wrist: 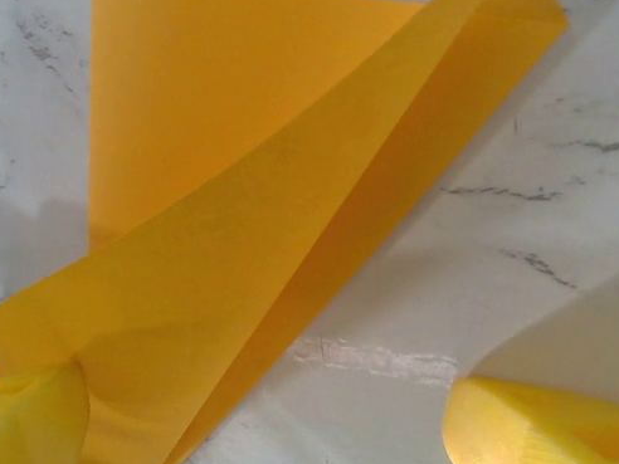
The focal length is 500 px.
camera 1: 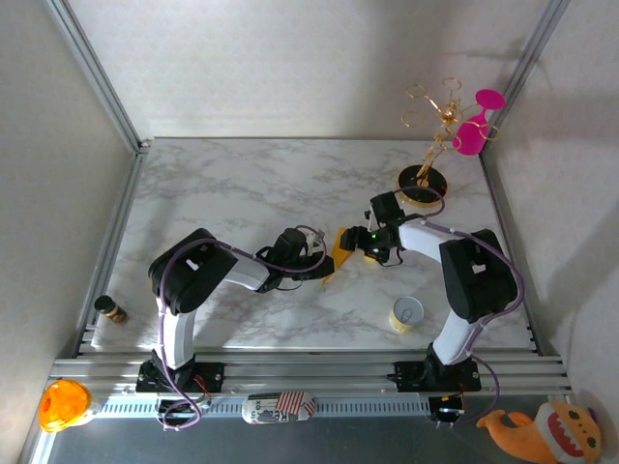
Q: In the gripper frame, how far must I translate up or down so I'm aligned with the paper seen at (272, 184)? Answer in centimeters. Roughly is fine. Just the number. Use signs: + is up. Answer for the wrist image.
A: 4
